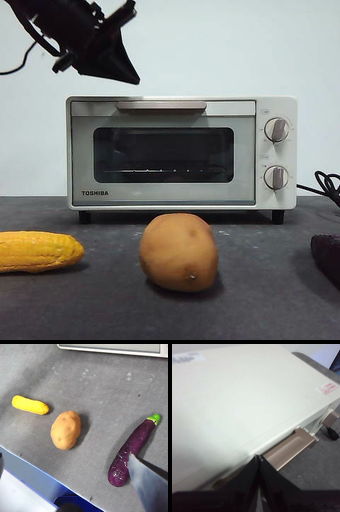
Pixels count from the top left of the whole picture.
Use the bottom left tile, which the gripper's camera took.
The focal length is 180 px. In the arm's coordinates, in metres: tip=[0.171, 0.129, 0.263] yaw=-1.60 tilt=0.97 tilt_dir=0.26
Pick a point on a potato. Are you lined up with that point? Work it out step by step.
Potato: at (65, 430)
Going straight down, the gripper lands at: (115, 501)
Gap right in the picture ≈ -0.080 m
Gap up in the picture ≈ 0.138 m
Picture right, in the arm's axes = (cos(yaw), sin(yaw)) = (cos(-1.60), sin(-1.60)) = (-0.029, -1.000)
Picture up, in the arm's axes = (-sin(yaw), cos(yaw)) = (1.000, -0.029)
Move = gap right * picture right + gap up * picture up = -0.080 * (-0.029, -1.000) + 0.138 * (1.000, -0.029) = (0.140, 0.076) m
Target = tip + move = (0.171, 0.129) + (0.140, 0.076) = (0.311, 0.205) m
Length of the move = sqrt(0.140^2 + 0.076^2) = 0.159 m
Lined up (within 0.02 m)? 0.159 >= 0.02, so no
